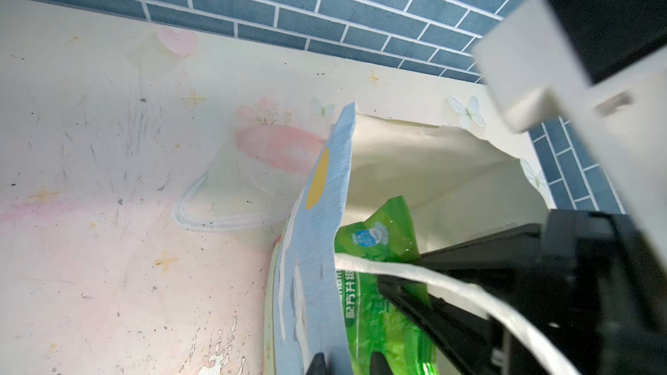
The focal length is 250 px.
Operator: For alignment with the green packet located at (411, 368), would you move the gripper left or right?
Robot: right
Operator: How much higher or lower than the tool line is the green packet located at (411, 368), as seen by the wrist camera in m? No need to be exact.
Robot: 0.03 down
